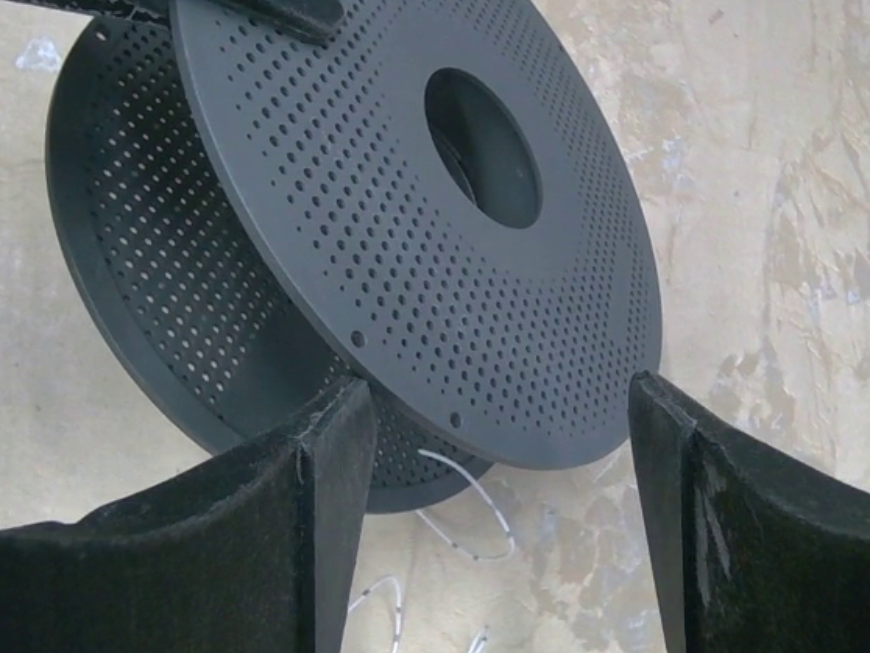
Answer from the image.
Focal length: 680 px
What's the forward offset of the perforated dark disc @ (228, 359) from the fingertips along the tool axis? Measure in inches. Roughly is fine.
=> 1
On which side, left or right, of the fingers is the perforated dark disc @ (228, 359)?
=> left
